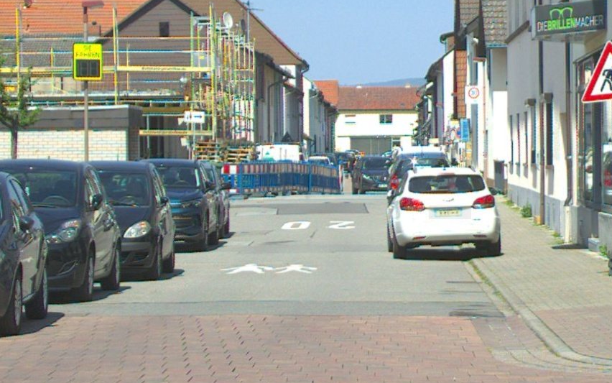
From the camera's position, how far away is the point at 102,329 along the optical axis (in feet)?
74.9

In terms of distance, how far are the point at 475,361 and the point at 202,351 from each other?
229 centimetres

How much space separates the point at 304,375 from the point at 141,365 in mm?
1544

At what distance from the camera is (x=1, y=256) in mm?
21958

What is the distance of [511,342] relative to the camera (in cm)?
2113

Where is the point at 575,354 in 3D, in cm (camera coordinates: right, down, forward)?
(213, 128, 1940)

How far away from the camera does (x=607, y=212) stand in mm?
41856

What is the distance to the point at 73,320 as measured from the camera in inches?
949

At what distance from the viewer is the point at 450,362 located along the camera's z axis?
18.3 metres

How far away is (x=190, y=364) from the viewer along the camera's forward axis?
59.1ft

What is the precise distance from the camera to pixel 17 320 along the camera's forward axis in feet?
72.3

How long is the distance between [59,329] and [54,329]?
5.2 inches

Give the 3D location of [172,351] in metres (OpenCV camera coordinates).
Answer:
(-1.07, 1.28, 19.83)

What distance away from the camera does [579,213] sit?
4874 cm

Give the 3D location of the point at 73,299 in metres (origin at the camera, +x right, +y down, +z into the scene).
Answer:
(-2.61, 1.21, 27.92)

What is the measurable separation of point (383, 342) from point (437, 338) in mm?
819
